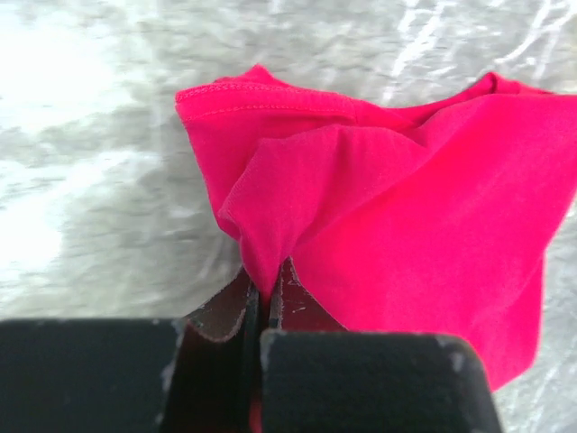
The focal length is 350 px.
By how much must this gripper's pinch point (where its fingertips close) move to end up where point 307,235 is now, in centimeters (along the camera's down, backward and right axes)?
(-0.9, -2.7, 1.6)

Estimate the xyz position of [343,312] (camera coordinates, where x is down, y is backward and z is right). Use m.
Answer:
(0.055, -0.206, 0.033)

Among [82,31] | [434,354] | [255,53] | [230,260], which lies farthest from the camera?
[230,260]

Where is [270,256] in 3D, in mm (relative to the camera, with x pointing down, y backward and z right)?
(13, -126, -6)

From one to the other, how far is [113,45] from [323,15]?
0.321ft

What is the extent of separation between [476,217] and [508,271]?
0.055 metres

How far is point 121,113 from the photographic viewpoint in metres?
0.149

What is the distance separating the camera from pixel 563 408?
38.3 cm

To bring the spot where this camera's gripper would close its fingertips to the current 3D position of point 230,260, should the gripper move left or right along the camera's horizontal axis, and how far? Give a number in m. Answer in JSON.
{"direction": "left", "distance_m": 0.024}

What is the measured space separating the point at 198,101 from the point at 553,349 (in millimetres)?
398

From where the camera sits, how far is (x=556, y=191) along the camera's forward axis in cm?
24.2

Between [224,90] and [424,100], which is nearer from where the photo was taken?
[224,90]

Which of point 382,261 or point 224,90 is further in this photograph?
point 382,261

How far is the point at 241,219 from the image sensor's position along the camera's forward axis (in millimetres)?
128

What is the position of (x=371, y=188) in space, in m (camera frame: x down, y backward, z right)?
(-0.015, -0.178, 0.043)

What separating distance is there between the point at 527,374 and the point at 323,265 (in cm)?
28.4

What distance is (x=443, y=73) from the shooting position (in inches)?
8.19

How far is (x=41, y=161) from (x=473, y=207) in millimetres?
233

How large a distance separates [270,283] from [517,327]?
10.25 inches

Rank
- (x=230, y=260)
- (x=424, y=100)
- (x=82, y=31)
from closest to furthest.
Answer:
(x=82, y=31) < (x=230, y=260) < (x=424, y=100)

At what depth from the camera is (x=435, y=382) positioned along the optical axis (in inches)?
1.19

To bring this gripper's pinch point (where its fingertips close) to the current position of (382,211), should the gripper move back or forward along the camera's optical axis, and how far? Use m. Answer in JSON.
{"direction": "forward", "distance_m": 0.050}

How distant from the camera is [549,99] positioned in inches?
8.62

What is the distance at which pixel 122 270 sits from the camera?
0.542ft

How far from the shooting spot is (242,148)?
16.3 cm

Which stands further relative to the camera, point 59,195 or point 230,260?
point 230,260

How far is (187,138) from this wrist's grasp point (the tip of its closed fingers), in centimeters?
6.9
